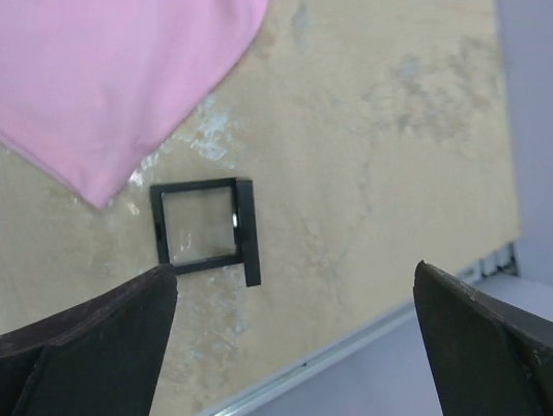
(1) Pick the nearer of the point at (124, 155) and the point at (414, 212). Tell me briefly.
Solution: Going with the point at (124, 155).
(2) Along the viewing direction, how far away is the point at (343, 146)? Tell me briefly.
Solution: Looks like 37.6 centimeters.
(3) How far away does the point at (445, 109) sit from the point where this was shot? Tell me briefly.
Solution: Close to 42.8 centimeters.
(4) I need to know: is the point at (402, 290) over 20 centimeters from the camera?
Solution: Yes
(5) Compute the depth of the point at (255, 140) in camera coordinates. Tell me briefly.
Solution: 33.8 centimeters, roughly.
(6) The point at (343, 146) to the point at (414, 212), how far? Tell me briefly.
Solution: Approximately 11.2 centimeters.
